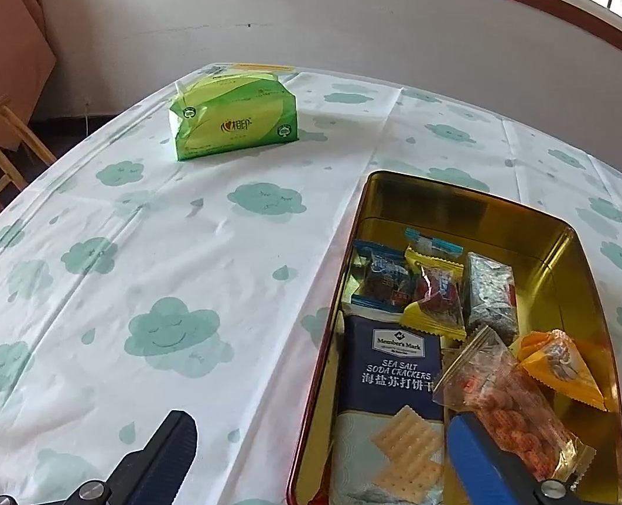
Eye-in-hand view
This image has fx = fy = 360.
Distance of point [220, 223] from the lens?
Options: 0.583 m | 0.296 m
0.296 m
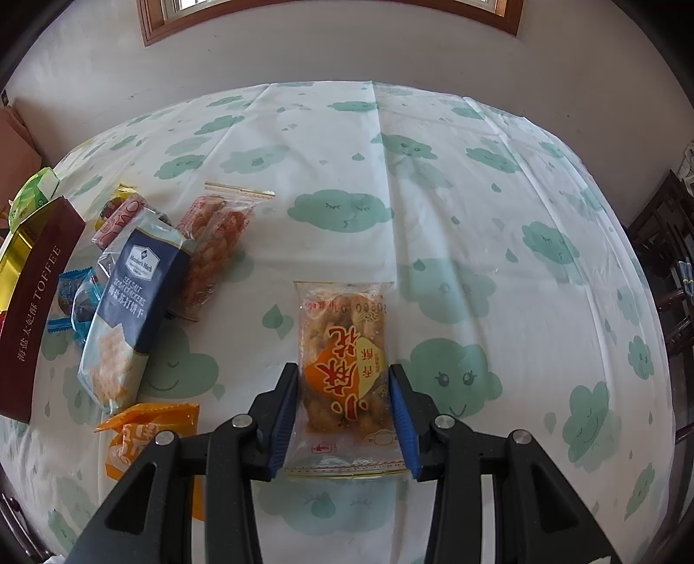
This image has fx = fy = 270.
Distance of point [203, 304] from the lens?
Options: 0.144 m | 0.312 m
0.144 m
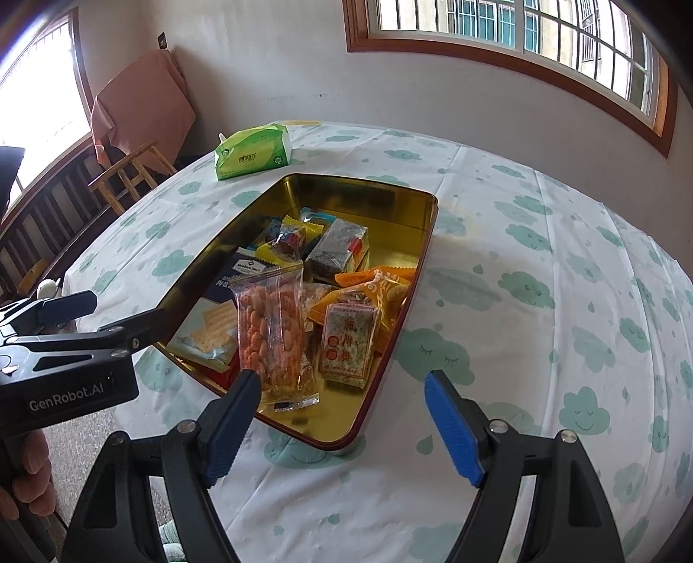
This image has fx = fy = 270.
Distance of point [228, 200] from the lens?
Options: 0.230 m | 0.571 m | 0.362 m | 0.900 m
0.362 m
